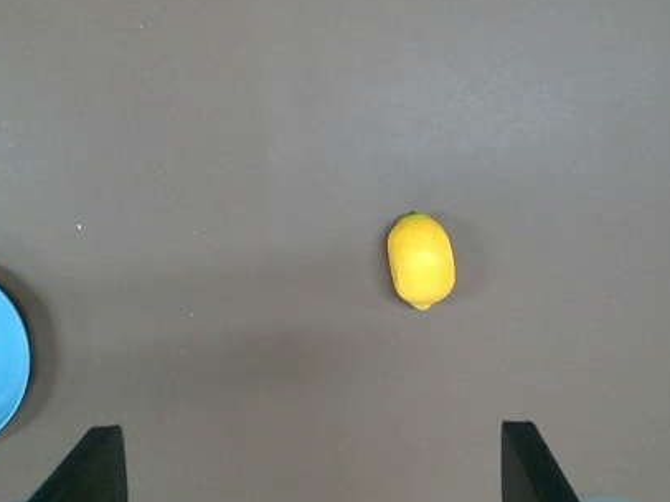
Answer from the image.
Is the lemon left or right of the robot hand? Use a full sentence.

The lemon lies to the gripper's right.

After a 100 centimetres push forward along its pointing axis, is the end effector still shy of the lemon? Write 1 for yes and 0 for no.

0

